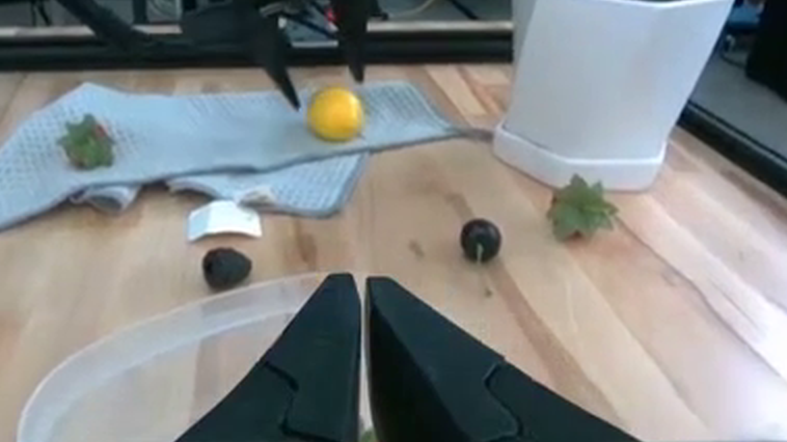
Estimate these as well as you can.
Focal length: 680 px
Tearing strips off a print of this image starting at its bottom, which of the lemon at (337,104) or the berry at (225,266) is torn away first?
The berry.
Would nudging the camera leftward bring the berry closer to the middle of the view?
Yes.
Scrolling through this picture from its upper end, which of the lemon or the berry do you come across first?
The lemon.
